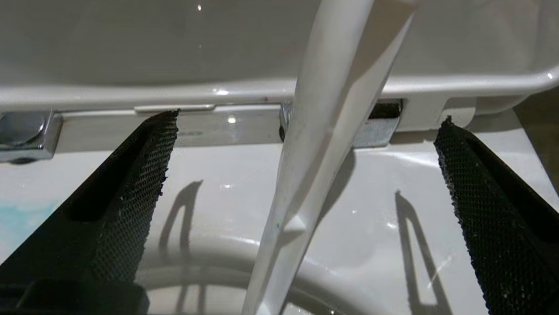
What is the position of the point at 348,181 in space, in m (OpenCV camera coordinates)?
(0.035, 0.012, 0.179)

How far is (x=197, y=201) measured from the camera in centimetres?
16.7

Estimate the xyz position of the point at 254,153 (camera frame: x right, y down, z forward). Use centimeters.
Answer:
(-1.3, -0.2, 18.2)

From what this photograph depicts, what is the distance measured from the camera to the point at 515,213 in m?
0.085

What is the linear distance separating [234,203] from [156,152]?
0.070 metres

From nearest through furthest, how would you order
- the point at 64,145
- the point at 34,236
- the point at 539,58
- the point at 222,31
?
the point at 34,236
the point at 222,31
the point at 539,58
the point at 64,145

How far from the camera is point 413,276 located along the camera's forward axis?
0.517ft

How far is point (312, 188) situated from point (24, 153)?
0.465ft

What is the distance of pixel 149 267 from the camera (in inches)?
6.74

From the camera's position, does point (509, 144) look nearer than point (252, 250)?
No

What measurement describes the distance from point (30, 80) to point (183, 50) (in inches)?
2.52

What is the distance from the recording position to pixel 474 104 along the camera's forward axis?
6.77 inches

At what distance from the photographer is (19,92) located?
5.45 inches

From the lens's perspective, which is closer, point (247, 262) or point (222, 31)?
point (222, 31)

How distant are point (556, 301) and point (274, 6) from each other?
11.2cm

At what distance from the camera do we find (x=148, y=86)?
14.2 centimetres

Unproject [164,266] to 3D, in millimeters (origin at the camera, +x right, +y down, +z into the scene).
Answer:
(-57, 53, 172)

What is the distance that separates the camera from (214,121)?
18.1 cm

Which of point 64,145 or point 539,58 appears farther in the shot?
point 64,145

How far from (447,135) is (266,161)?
0.089 metres

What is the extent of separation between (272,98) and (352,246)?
0.077 meters

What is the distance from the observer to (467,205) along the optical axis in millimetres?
105

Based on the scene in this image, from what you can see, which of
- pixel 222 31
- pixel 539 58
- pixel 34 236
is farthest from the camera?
pixel 539 58
